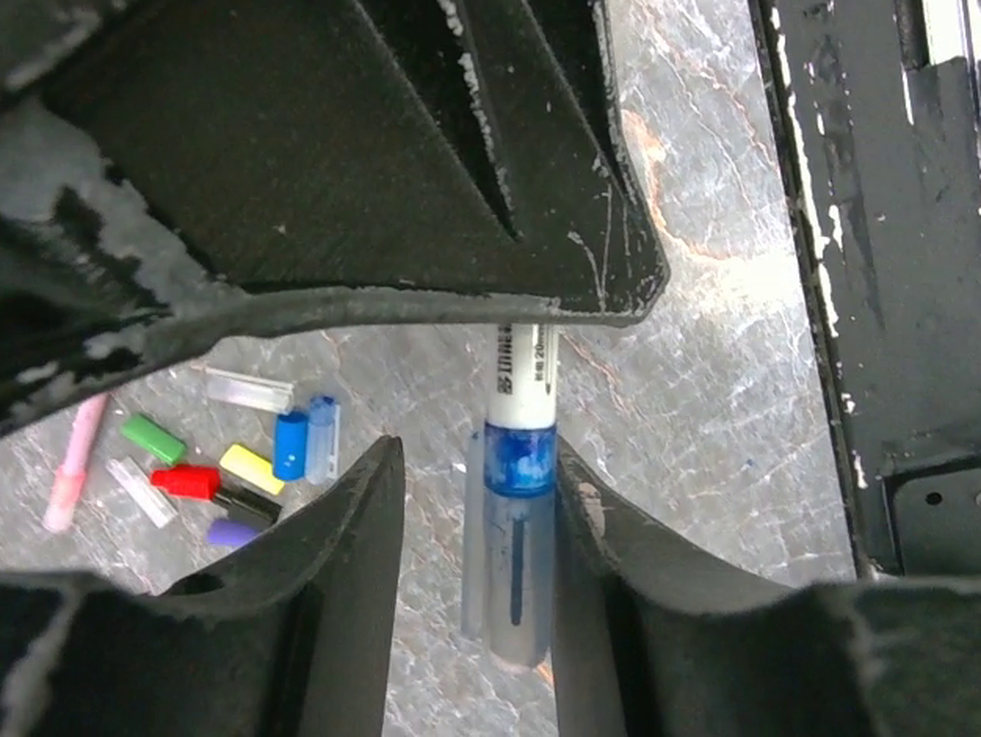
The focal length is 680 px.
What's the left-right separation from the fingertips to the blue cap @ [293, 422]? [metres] left by 0.084 meters
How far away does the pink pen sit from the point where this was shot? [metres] 0.358 meters
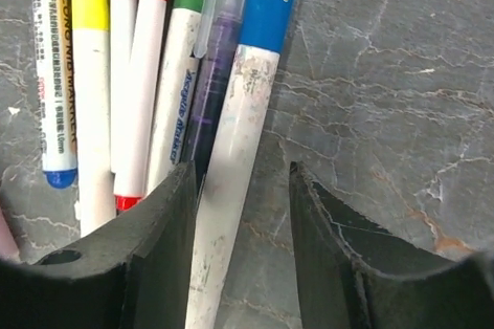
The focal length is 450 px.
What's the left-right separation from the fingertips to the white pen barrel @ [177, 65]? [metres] left by 0.022 meters
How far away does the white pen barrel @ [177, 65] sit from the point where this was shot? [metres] 0.154 meters
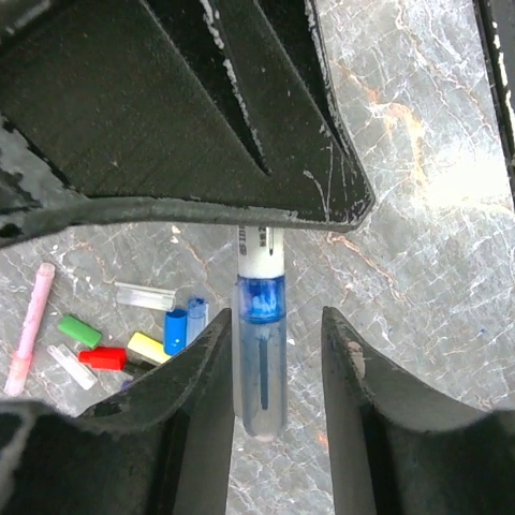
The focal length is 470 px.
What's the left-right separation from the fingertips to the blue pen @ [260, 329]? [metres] left by 0.004 meters
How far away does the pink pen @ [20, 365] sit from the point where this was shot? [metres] 0.357 meters
